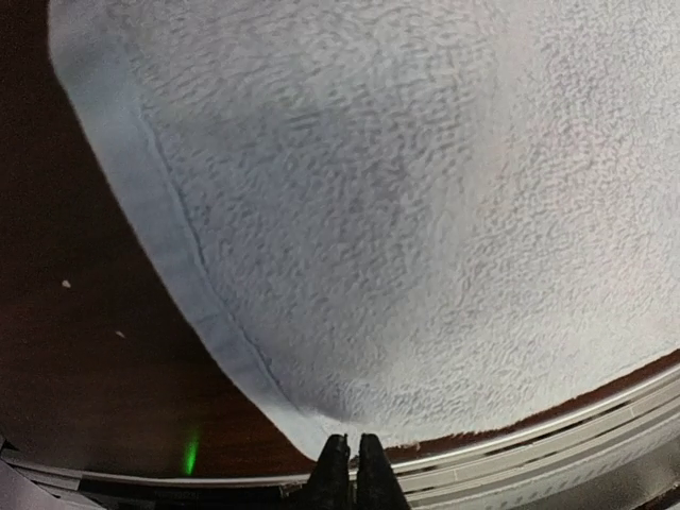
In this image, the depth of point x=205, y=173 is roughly 6.9 cm.
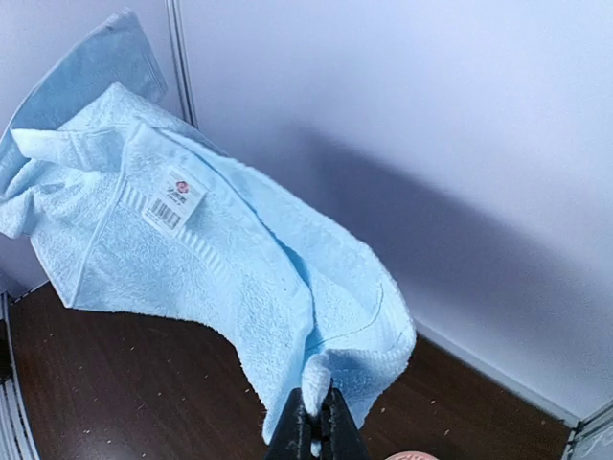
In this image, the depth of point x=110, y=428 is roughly 40.7 cm.
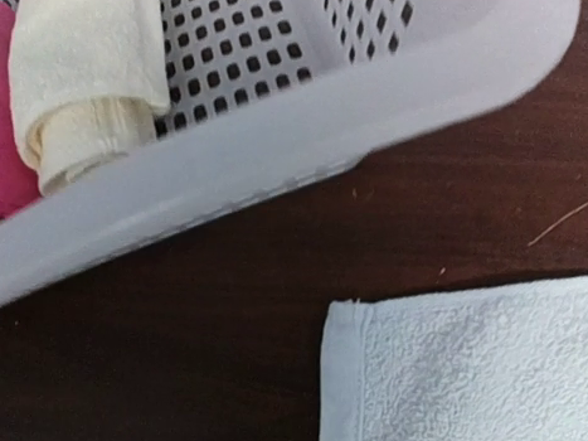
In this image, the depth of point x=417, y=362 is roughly 14.1 cm.
